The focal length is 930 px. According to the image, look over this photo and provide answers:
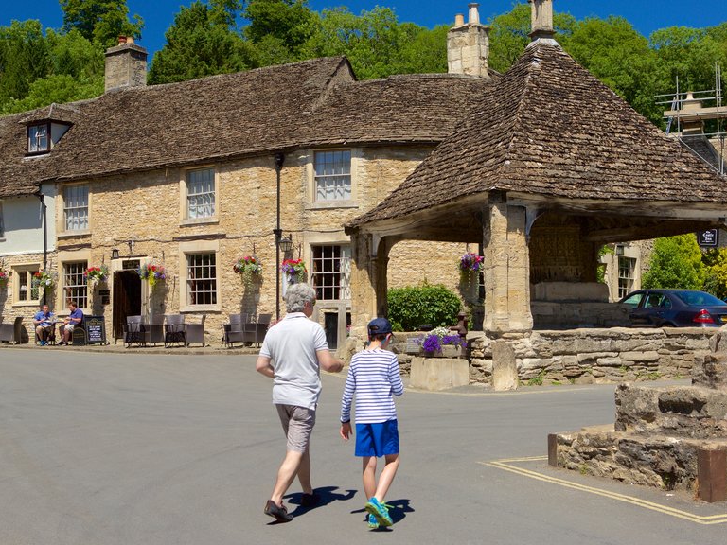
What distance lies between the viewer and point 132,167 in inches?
1112

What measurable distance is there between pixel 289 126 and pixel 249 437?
57.8 feet

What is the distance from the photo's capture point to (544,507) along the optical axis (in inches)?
258

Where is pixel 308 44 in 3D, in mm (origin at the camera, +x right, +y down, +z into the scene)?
(-3400, -13999, 57443)

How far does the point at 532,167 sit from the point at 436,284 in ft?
32.6

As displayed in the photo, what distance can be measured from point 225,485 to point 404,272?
57.8ft

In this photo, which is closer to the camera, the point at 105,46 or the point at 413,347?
the point at 413,347

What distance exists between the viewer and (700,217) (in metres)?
15.6

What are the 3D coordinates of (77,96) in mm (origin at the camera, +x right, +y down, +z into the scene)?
(-14861, -9120, 48882)

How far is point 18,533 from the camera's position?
613 cm

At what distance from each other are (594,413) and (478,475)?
388cm

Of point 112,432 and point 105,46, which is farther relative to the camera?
point 105,46

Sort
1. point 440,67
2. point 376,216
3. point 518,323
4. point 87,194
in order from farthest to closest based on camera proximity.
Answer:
point 440,67 > point 87,194 > point 376,216 > point 518,323

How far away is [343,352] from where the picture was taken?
19491 mm

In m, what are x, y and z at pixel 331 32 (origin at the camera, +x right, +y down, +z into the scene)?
(-2.02, -15.34, 59.68)

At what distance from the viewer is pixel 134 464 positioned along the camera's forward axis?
856cm

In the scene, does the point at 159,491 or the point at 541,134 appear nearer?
the point at 159,491

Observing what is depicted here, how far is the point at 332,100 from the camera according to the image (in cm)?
2732

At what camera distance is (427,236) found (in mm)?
20295

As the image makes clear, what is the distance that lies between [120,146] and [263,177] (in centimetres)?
624

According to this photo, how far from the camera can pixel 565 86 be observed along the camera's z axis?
57.1 feet

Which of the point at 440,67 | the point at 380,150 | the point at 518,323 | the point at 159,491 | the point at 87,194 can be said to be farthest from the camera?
the point at 440,67

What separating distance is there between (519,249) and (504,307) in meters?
0.97
